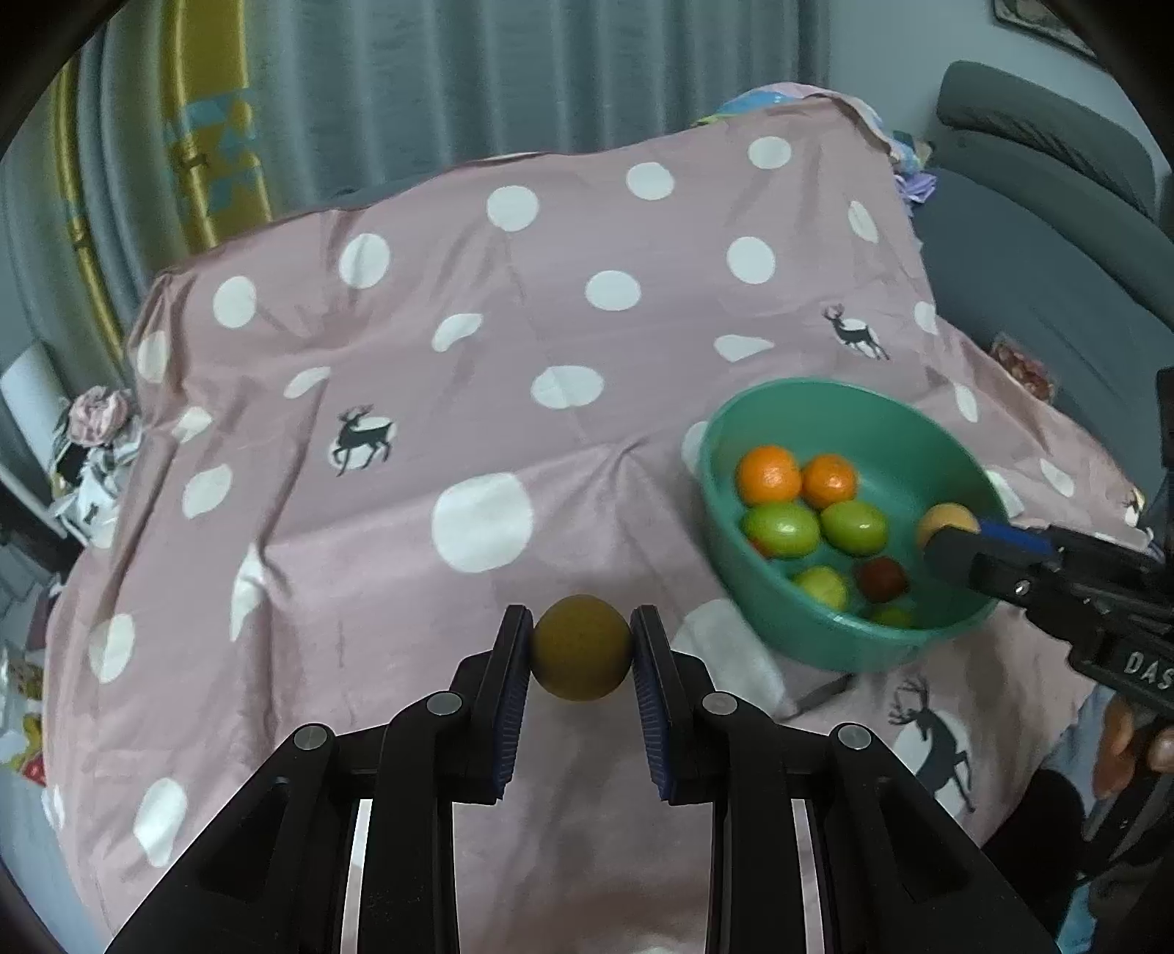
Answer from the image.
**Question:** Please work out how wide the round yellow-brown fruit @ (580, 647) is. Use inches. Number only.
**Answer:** 1.0

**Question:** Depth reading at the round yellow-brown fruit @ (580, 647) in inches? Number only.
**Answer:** 4.1

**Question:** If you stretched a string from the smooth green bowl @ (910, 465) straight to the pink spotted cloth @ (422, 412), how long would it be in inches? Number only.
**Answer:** 16.6

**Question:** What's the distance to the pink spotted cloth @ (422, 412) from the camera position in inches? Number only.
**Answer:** 15.8

